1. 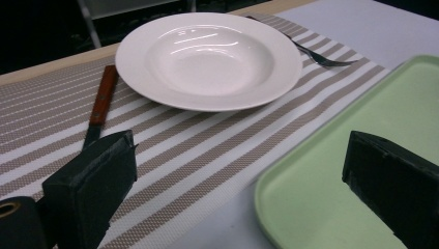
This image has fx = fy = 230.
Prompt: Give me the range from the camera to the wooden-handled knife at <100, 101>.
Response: 9.3 in

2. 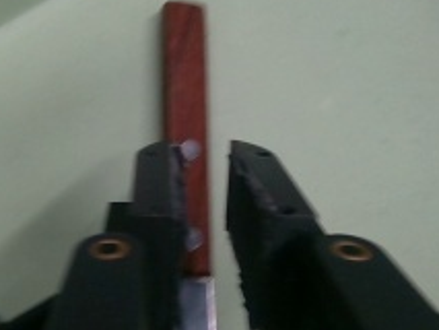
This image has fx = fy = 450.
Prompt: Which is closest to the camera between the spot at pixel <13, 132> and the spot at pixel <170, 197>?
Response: The spot at pixel <170, 197>

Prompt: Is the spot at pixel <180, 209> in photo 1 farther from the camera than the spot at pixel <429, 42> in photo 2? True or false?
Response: False

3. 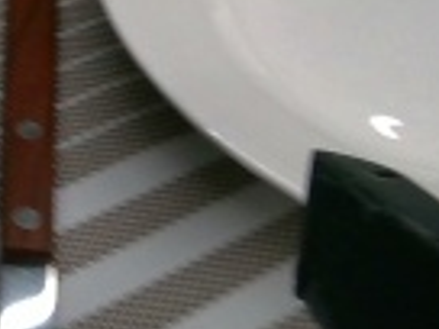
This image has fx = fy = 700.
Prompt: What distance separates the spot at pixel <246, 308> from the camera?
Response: 6.9 in

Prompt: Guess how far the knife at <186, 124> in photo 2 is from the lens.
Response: 5.3 in

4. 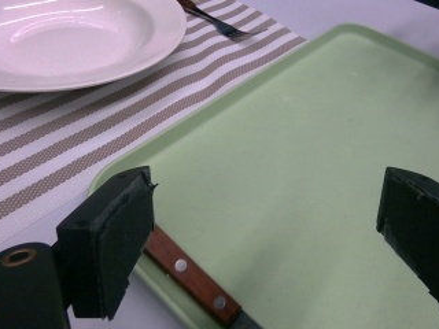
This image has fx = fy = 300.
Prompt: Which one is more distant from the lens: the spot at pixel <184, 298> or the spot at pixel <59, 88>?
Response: The spot at pixel <59, 88>

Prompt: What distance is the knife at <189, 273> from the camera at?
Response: 6.3 in

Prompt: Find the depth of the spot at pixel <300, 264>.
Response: 6.9 in

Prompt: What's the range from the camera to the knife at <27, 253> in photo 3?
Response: 6.3 in

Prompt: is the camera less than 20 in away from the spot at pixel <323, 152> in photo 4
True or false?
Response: True

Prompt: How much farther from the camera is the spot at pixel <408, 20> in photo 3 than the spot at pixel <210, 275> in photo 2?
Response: 5.5 in

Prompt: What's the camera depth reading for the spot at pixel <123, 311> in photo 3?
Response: 6.5 in

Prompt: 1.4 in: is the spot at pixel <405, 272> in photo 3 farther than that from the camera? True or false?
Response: True

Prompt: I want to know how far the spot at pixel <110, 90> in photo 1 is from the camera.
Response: 9.9 in

